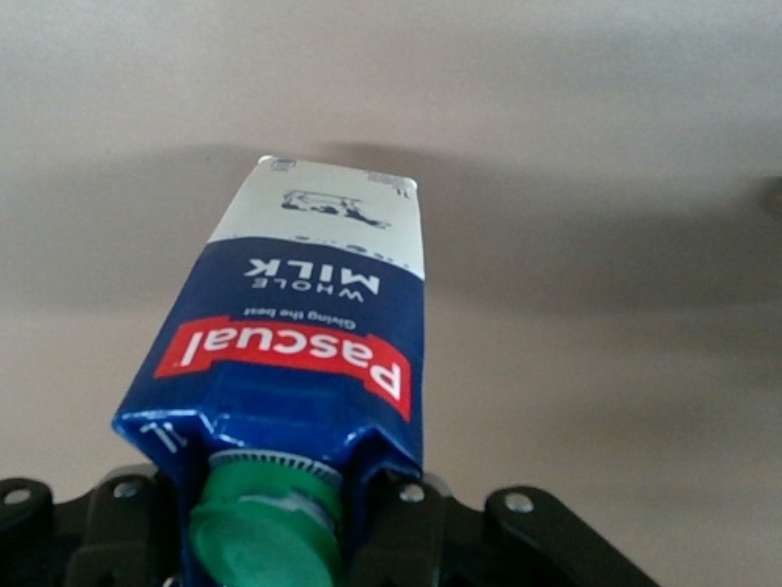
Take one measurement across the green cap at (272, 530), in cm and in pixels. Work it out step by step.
Real span: about 2.8 cm
Opposite edges: (189, 530), (335, 530)
Span in the image = 335 - 189 = 146 px
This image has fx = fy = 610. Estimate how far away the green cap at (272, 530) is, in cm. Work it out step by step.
Depth = focal length * real span / span in the image = 610 * 2.8 / 146 = 11.7 cm
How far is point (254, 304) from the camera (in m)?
0.152
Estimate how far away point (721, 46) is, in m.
0.333
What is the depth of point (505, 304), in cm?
38.9
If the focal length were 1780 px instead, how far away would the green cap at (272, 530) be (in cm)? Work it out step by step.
Depth = focal length * real span / span in the image = 1780 * 2.8 / 146 = 34.1 cm
